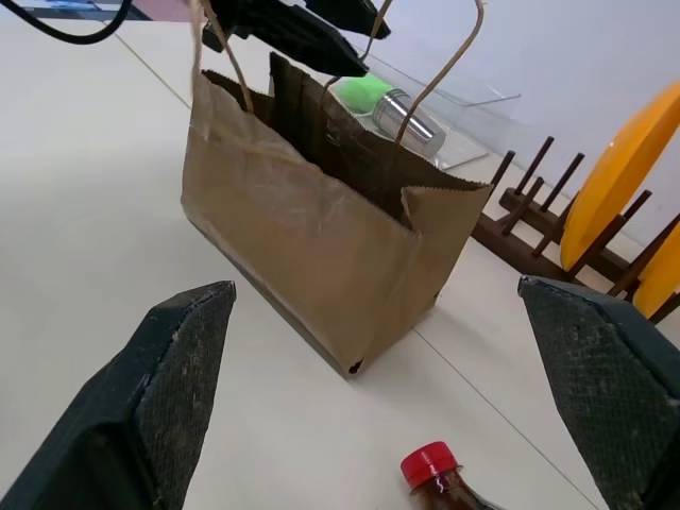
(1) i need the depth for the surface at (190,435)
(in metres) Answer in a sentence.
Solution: The surface at (190,435) sits 0.074 metres from the camera.
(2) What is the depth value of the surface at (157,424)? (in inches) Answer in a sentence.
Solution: Relative to the camera, the surface at (157,424) sits at a depth of 2.4 inches.
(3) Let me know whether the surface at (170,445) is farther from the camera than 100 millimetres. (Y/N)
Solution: N
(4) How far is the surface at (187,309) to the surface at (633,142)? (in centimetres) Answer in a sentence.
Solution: As the crow flies, the surface at (187,309) to the surface at (633,142) is 37.1 centimetres.
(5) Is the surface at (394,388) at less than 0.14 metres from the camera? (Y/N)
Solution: N
